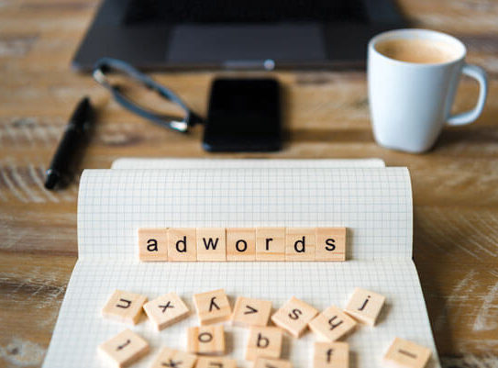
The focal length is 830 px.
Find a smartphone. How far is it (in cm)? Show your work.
Location: (243, 116)
Edge pixels: (204, 149), (278, 85)
Span in pixels = √((278 − 204)² + (149 − 85)²) = 98 px
True span ≈ 8.5 cm
Depth = focal length × true span / span in pixels = 830 × 8.5 / 98 = 72.0 cm
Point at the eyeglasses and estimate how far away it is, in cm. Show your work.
Location: (149, 85)
Edge pixels: (95, 64), (193, 126)
Span in pixels = √((193 − 95)² + (126 − 64)²) = 116 px
True span ≈ 10.8 cm
Depth = focal length × true span / span in pixels = 830 × 10.8 / 116 = 77.3 cm
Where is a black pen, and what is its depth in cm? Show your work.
Location: (70, 144)
Edge pixels: (50, 188), (89, 99)
Span in pixels = √((89 − 50)² + (188 − 99)²) = 97 px
True span ≈ 8.4 cm
Depth = focal length × true span / span in pixels = 830 × 8.4 / 97 = 71.9 cm
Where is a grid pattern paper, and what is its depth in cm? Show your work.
Location: (246, 206)
Edge pixels: (78, 206), (411, 206)
Span in pixels = 411 − 78 = 333 px
True span ≈ 23.9 cm
Depth = focal length × true span / span in pixels = 830 × 23.9 / 333 = 59.6 cm
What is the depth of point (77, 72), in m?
0.827
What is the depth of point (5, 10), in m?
0.956
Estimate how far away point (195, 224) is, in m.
0.596
